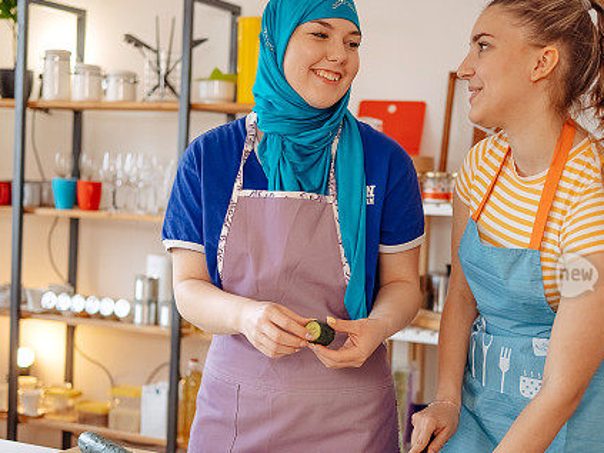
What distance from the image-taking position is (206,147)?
2.09 m

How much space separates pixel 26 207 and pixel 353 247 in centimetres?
250

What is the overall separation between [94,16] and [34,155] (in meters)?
0.67

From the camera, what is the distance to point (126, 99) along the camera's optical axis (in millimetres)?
4059

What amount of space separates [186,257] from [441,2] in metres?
2.09

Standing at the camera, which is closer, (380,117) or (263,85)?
(263,85)

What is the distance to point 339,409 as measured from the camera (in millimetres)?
2028

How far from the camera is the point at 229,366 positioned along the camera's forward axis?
2078mm

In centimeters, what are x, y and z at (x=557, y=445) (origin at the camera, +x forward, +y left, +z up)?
(181, -46, -39)

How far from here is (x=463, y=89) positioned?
379 cm

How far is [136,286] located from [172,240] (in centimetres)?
208

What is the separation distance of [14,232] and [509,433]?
2.92 m

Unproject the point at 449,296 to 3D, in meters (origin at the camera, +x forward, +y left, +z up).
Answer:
(2.01, -0.29, -0.14)

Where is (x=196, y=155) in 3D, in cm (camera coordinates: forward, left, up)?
(209, 22, 15)

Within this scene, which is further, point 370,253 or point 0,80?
point 0,80

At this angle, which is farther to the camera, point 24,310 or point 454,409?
point 24,310

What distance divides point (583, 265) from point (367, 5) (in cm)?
242

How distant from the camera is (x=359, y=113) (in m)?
3.94

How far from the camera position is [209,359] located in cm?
217

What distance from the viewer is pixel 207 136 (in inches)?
83.2

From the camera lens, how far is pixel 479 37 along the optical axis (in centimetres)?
184
